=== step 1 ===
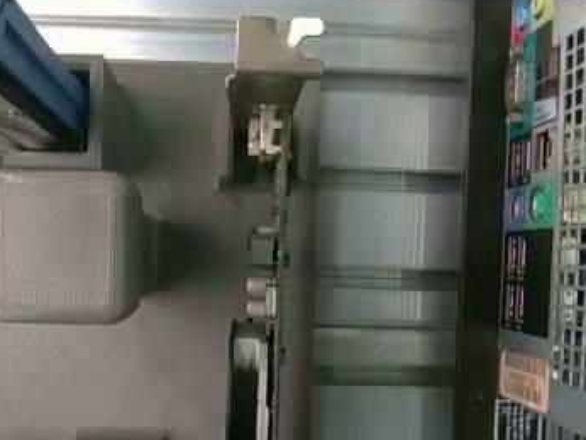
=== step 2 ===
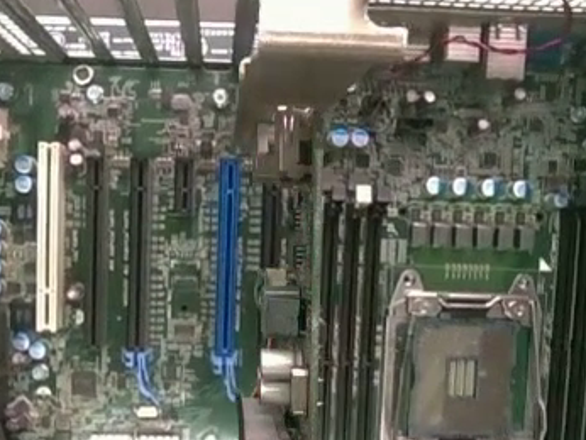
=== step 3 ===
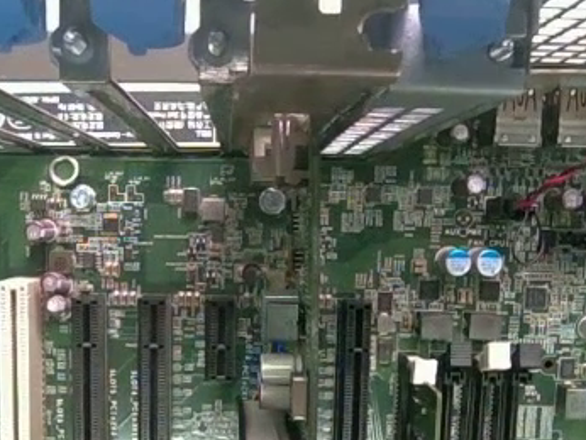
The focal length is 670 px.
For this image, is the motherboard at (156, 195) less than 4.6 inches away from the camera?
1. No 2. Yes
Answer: 1
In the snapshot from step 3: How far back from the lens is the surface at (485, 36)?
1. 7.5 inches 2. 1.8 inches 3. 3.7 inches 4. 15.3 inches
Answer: 3
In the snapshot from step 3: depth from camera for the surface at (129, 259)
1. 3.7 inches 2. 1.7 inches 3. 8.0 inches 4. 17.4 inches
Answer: 3
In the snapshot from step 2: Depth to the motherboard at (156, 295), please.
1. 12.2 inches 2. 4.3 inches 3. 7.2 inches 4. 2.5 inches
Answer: 1
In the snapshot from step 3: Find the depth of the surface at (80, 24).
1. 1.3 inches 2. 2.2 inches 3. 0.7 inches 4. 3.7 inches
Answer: 4
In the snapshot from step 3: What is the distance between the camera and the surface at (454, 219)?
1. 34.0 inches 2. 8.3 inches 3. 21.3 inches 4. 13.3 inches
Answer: 2
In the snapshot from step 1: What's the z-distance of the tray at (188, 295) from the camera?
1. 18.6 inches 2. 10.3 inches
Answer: 2
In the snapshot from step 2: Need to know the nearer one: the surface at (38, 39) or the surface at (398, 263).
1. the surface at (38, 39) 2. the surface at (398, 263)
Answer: 1
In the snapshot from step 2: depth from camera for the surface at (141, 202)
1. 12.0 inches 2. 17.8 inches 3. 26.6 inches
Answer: 1
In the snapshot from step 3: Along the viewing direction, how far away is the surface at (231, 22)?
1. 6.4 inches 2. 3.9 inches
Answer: 2
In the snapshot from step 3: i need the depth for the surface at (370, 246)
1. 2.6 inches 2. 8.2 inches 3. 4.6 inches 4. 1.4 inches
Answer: 2
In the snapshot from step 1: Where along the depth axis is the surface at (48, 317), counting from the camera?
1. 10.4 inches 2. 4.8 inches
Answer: 2
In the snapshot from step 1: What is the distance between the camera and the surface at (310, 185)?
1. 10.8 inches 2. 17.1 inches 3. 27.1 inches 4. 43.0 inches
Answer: 1
